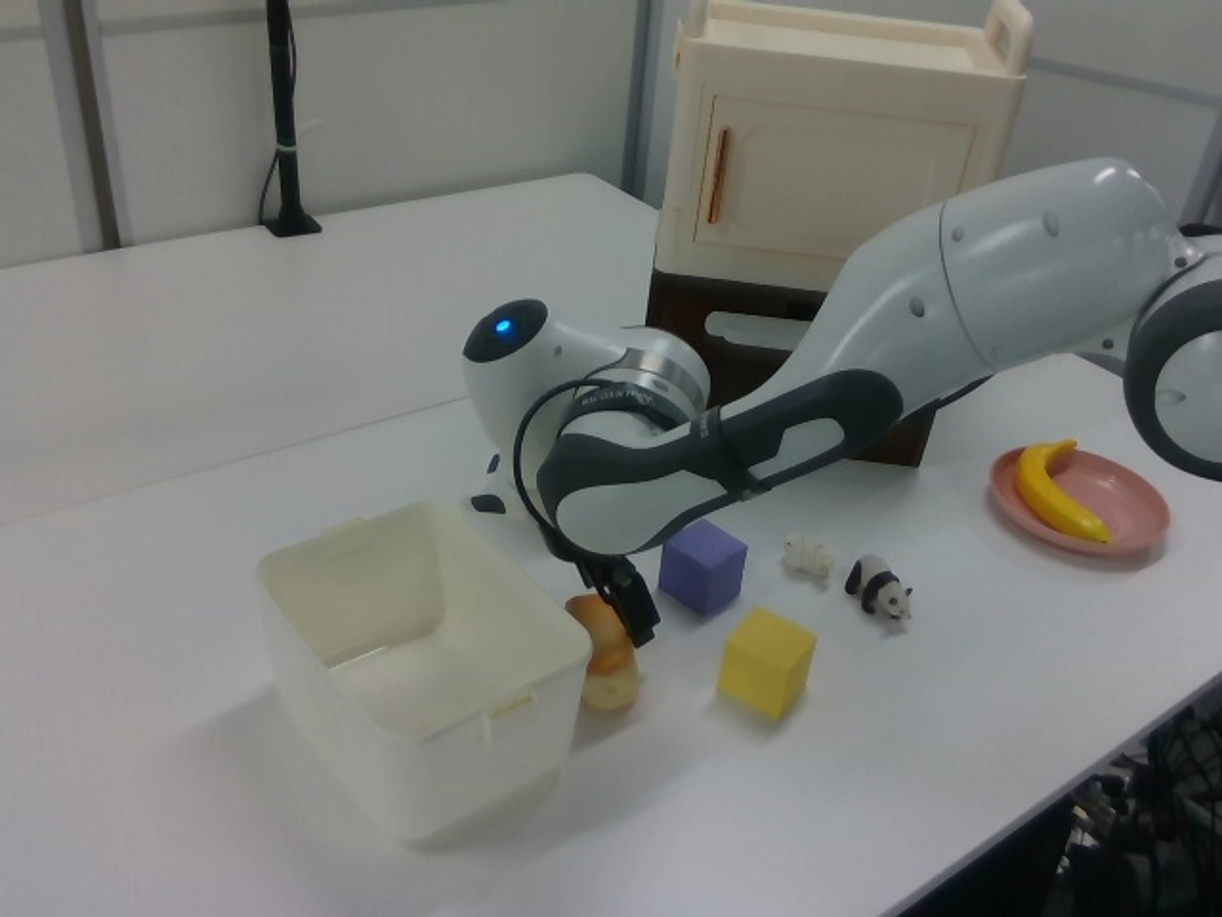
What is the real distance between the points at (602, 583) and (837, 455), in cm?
34.4
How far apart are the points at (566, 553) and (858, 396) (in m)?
0.35
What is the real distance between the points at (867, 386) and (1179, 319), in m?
0.17
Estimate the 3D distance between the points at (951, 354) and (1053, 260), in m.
0.08
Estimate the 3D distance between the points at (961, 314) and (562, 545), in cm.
41.1
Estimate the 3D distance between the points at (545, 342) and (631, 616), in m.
0.27
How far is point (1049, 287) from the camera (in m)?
0.64
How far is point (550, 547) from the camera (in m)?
0.98
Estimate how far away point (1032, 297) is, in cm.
64.9
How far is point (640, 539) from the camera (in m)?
0.78
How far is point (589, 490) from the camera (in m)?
0.76
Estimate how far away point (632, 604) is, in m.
0.98
